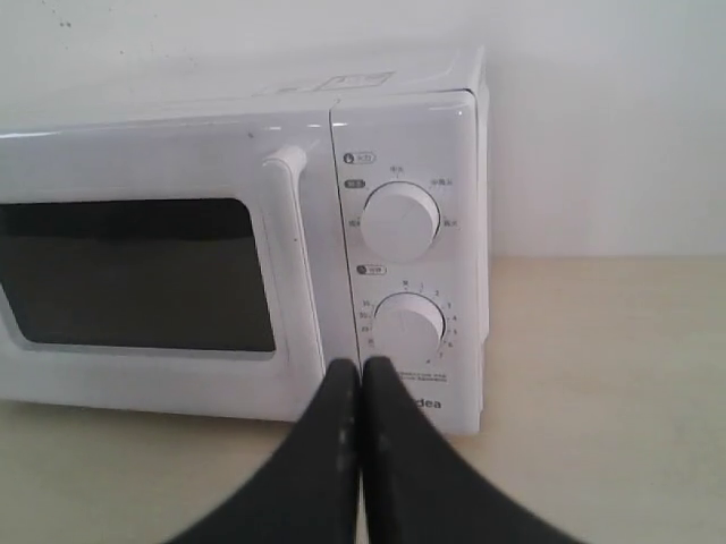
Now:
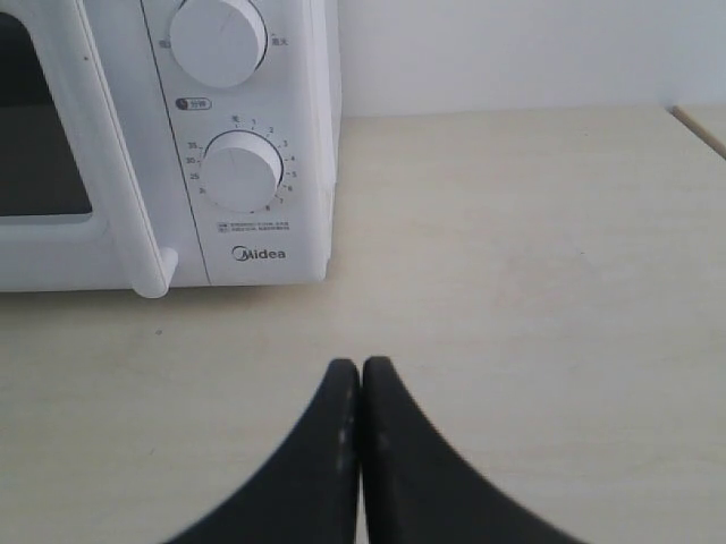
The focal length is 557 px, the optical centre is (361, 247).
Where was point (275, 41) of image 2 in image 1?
[446, 222]
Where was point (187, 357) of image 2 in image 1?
hidden
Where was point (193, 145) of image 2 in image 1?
[366, 303]
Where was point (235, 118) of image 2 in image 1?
[405, 282]
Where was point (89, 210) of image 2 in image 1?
[272, 349]
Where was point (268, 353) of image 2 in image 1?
hidden
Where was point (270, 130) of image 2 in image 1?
[436, 293]
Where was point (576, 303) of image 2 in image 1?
out of view
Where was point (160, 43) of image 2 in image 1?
[350, 222]
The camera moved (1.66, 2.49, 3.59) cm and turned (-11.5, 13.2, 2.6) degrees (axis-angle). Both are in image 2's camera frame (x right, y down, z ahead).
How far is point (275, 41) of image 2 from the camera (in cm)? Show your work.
Same point in image 1: (446, 222)
Lens distortion: small
With the camera's turn undone = (446, 222) rotated by (11.5, -13.2, -2.6) degrees = (313, 107)
Parallax in y = 107 - 41 = 66 px
Pixels from centre = 107 - 247 = -140 px
Depth = (focal length * move down - pixels from centre * move ahead) / parallax = (557 * 2.49 - (-140) * 3.59) / 66 = (1386.93 - (-502.6)) / 66 = 1889.53 / 66 = 28.6 cm
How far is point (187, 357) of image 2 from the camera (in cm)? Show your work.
Same point in image 1: hidden, so can't triangulate
Depth by eye ≈ 36.6 cm
